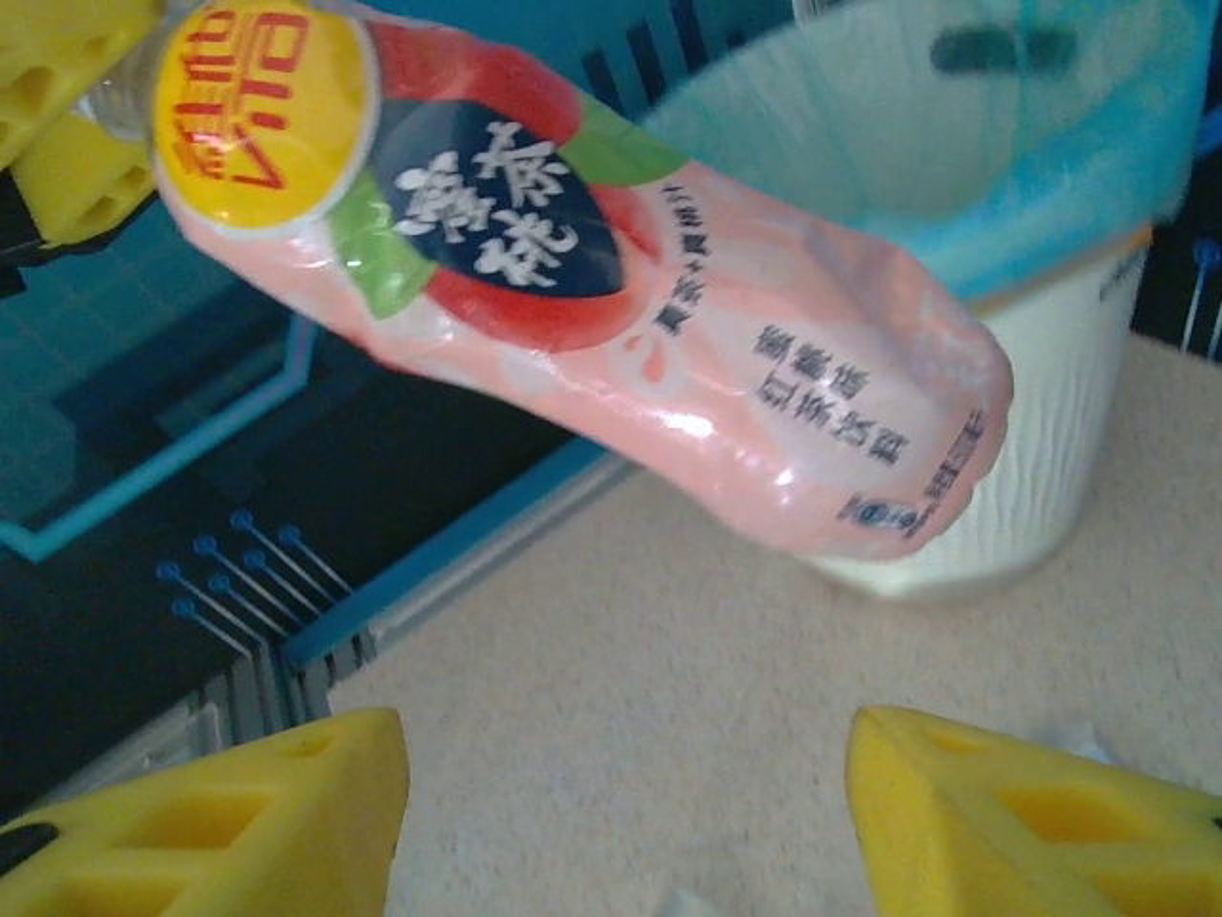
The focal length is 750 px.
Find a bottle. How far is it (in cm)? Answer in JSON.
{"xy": [631, 306], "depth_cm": 13.6}
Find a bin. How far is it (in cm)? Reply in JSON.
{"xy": [1041, 488], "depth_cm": 41.2}
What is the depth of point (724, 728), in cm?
49.4
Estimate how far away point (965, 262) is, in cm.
28.1
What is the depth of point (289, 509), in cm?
65.5
